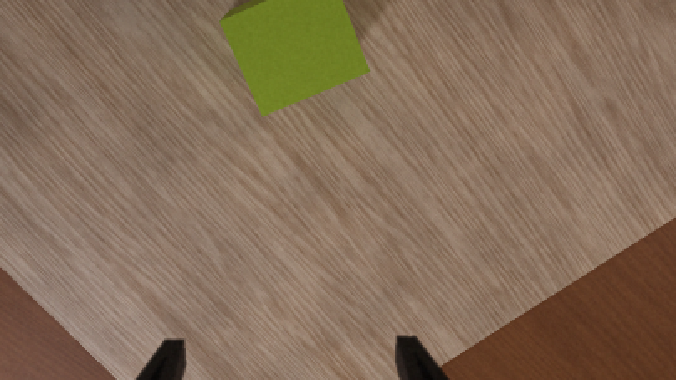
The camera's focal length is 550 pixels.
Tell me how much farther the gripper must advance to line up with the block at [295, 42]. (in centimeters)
16.1 cm.
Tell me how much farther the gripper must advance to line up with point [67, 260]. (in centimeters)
22.0 cm.
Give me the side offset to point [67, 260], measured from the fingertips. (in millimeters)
139 mm to the left.
